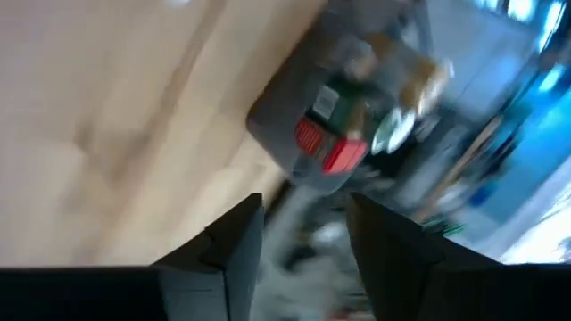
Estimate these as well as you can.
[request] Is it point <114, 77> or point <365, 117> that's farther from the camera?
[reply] For point <114, 77> versus point <365, 117>, the deeper object is point <365, 117>.
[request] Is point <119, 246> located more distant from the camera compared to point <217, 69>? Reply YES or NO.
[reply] YES
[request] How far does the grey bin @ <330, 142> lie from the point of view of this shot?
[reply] The estimated depth of the grey bin @ <330, 142> from the camera is 30.4 centimeters.
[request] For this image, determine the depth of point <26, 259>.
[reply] From the viewpoint of this photo, point <26, 259> is 22.8 centimeters away.
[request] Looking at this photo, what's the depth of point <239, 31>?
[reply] Looking through the camera, point <239, 31> is about 23.5 centimeters away.
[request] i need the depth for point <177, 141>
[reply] Point <177, 141> lies at roughly 26.0 centimeters from the camera.
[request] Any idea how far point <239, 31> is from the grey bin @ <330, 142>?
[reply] Straight-line distance, point <239, 31> to the grey bin @ <330, 142>: 13.9 centimeters.
